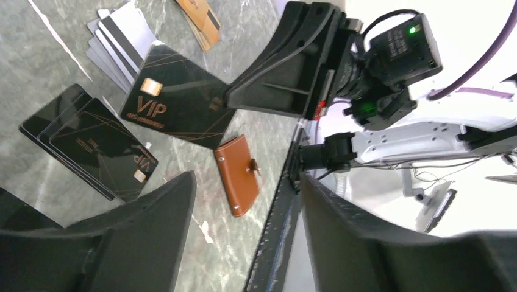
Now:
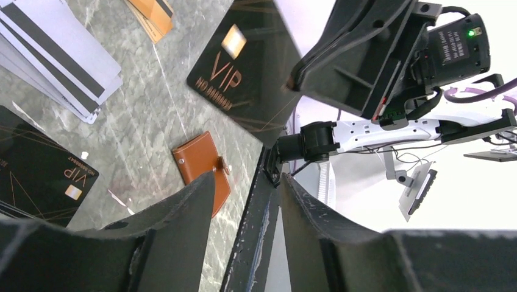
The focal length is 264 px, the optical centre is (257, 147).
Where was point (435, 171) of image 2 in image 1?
[455, 191]
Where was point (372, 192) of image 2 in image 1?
[387, 209]
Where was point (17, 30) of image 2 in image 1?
[110, 38]
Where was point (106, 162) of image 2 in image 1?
[163, 153]
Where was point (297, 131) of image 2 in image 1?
[320, 142]
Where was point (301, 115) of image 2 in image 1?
[322, 127]
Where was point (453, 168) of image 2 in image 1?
[473, 190]
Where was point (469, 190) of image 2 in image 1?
[490, 214]
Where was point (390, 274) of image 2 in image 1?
on the gripper
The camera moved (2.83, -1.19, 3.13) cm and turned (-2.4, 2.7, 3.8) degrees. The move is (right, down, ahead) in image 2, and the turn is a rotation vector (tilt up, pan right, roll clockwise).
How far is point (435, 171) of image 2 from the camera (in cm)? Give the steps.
In image 1: (455, 191)
Lens distortion: small
Corrected for the turn = (455, 191) rotated by (2.4, -2.7, -3.8) degrees = (437, 166)
Parallax in y = 166 - 171 = -5 px, too small to triangulate
Estimated depth ~ 74.4 cm
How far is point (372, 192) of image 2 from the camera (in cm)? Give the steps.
In image 1: (387, 209)
Lens distortion: small
Corrected for the turn = (387, 209) rotated by (2.4, -2.7, -3.8) degrees = (374, 188)
Parallax in y = 188 - 192 = -4 px, too small to triangulate
Estimated depth ~ 135.2 cm
